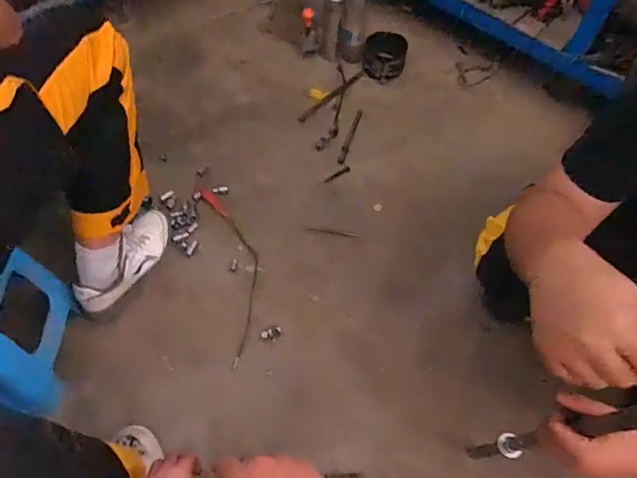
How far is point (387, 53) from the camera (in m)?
1.385
